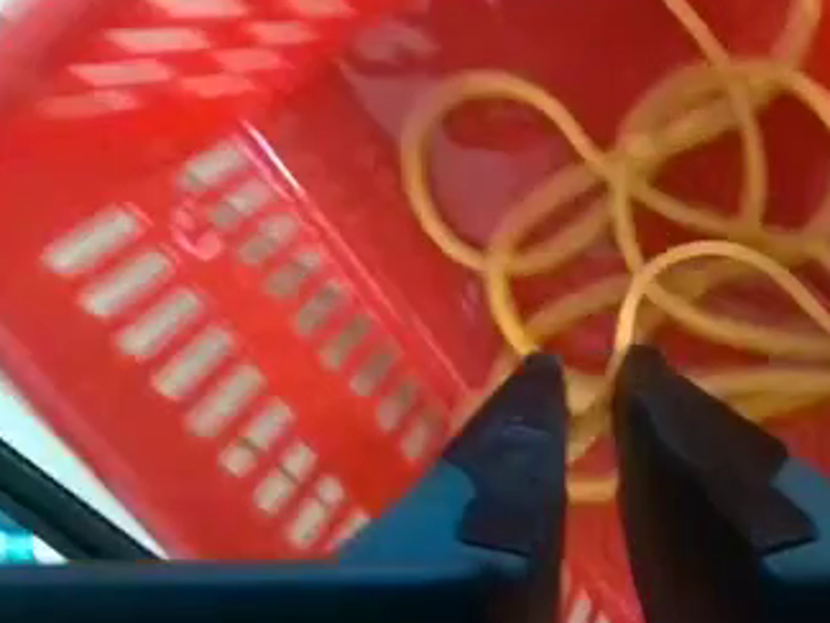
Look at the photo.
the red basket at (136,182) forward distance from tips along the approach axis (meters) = 0.017
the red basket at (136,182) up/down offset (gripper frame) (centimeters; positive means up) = 2.3
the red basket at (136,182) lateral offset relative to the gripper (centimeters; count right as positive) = -6.5
